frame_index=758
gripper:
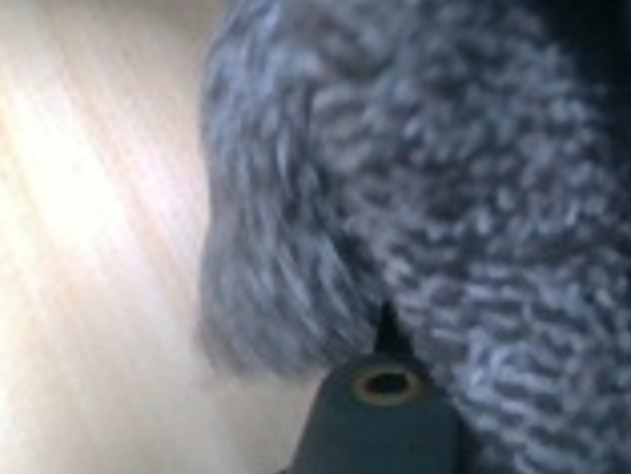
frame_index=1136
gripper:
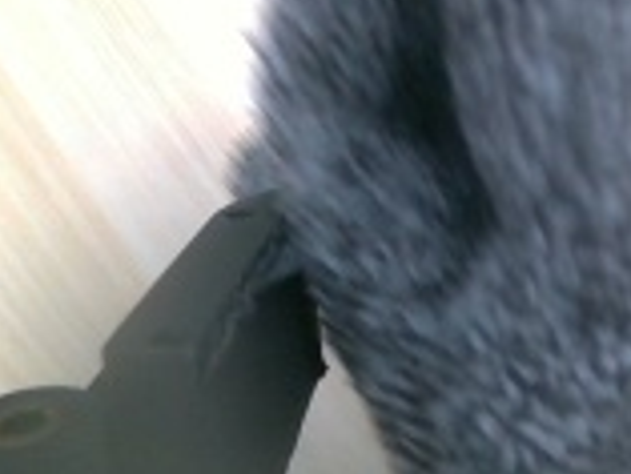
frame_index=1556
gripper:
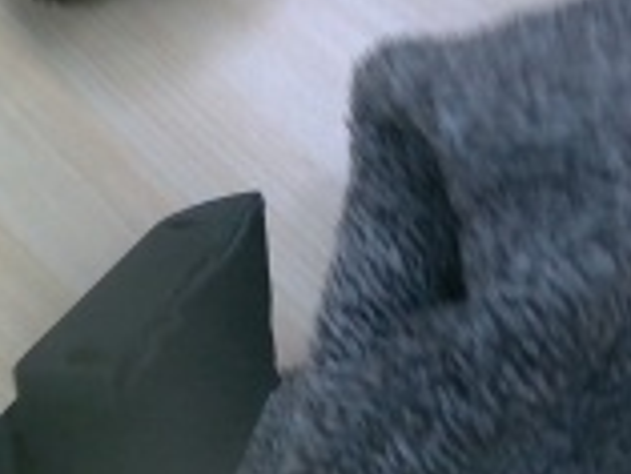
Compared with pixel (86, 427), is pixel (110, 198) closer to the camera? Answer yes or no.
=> no
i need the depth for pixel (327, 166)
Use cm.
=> 20.5 cm
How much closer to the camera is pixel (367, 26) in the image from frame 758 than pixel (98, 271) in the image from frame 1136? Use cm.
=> 9.9 cm
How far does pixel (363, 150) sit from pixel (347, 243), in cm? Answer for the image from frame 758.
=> 1.4 cm
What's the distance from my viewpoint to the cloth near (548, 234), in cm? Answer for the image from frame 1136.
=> 7.4 cm
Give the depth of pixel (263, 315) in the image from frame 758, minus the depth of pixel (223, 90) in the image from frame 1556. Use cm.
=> -12.8 cm
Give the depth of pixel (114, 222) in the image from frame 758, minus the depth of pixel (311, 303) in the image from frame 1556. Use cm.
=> -5.0 cm
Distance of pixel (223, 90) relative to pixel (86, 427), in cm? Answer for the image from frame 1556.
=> 15.7 cm
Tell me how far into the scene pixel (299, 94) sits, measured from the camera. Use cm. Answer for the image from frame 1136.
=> 8.6 cm
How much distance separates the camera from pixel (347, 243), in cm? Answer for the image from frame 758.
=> 8.5 cm
